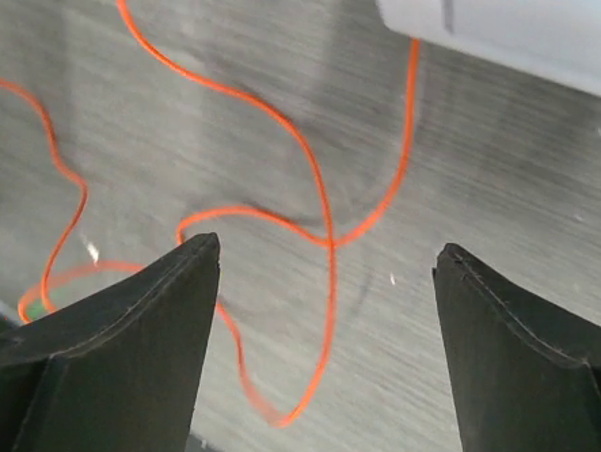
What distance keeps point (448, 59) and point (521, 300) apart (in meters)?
0.073

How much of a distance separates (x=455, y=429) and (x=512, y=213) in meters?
0.100

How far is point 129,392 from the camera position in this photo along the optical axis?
3.62 inches

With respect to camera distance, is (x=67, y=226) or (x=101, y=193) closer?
(x=101, y=193)

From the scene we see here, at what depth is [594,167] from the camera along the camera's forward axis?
0.135 metres

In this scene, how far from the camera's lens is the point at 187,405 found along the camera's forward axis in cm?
12.9

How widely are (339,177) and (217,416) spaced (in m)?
0.176

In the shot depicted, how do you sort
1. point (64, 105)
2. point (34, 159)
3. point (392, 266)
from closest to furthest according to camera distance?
point (392, 266), point (64, 105), point (34, 159)

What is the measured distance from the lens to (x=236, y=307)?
0.242 metres

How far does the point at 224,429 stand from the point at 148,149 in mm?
164

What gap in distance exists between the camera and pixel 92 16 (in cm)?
20.2

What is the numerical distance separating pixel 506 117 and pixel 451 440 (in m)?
0.136

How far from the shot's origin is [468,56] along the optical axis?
13.8cm

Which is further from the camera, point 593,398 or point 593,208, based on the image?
point 593,208

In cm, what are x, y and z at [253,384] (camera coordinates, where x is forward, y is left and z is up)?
(26.6, 2.3, -7.7)

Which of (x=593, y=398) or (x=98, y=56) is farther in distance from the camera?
(x=98, y=56)

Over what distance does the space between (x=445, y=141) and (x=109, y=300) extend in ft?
0.332

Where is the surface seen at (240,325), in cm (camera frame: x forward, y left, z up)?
(24.7, 2.7, -4.5)

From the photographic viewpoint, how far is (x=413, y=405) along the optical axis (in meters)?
0.215

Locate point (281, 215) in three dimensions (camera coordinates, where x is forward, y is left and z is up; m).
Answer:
(0.201, 0.007, 0.004)

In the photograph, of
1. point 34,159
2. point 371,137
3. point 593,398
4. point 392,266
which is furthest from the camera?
point 34,159

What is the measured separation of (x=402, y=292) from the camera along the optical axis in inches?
7.47

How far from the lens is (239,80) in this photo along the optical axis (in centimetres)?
18.1
